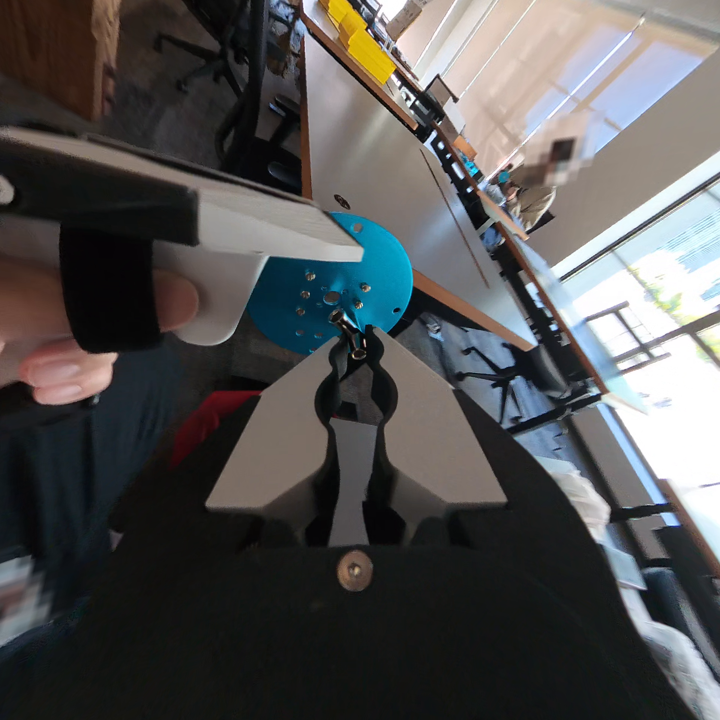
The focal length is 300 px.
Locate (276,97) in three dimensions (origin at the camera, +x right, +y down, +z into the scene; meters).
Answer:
(-0.290, -0.917, 1.056)

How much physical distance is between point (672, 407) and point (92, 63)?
14.591ft

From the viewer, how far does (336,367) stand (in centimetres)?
11.8

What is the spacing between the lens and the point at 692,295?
2827mm

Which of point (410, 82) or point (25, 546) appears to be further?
point (410, 82)

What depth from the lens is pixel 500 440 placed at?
0.259ft

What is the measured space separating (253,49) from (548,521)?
930 mm

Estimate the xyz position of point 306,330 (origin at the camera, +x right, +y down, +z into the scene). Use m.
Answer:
(-0.027, -0.015, 0.154)

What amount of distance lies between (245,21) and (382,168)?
5.618ft

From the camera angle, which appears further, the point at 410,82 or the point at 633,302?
the point at 410,82

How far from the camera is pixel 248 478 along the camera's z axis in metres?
0.07

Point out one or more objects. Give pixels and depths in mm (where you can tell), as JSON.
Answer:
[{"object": "black strap", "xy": [109, 288], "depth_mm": 85}, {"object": "grey table", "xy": [370, 148], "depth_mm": 853}, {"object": "small metal key", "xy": [347, 329]}]

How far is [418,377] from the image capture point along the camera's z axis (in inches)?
4.00

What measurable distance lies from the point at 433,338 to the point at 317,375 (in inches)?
86.05

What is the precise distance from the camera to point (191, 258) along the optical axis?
9.9 cm

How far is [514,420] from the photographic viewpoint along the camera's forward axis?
2.31 m

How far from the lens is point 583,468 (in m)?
2.71
